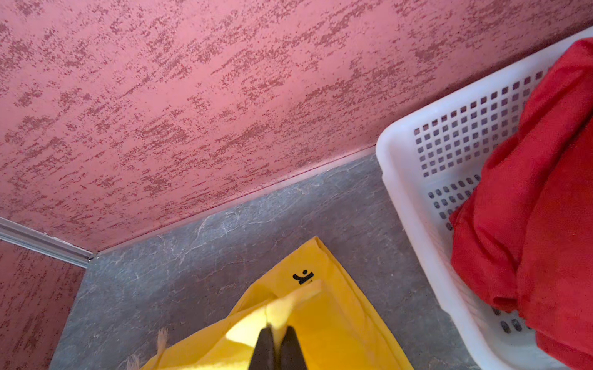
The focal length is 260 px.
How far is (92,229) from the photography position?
632 mm

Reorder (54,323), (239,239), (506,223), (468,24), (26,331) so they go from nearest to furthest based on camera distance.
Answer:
1. (506,223)
2. (468,24)
3. (239,239)
4. (26,331)
5. (54,323)

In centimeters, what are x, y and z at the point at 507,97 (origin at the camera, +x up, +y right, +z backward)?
(9.1, 23.3, -31.8)

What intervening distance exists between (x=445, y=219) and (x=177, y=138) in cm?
41.8

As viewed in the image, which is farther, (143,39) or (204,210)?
(204,210)

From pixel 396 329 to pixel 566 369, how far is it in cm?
15.2

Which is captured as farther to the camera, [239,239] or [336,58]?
[239,239]

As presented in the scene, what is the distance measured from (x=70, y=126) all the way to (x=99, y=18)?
194 millimetres

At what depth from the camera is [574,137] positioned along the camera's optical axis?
0.771ft

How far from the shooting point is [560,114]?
235mm

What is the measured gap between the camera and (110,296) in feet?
1.872

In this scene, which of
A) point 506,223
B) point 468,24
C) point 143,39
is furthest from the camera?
point 468,24

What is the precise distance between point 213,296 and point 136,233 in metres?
0.364

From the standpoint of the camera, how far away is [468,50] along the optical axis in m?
0.376

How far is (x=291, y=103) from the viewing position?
0.404 metres

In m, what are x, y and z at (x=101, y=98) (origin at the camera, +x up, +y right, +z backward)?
(0.119, -0.288, -0.359)

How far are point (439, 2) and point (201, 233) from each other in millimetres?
526

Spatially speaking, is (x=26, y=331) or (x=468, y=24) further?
(x=26, y=331)

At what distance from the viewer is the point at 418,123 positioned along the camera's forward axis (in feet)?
1.079

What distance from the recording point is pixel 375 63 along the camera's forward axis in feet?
1.219

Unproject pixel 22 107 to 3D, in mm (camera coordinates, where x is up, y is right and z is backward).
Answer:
(110, -413, -355)

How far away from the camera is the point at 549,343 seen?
0.187m

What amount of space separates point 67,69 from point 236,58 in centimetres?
22.7
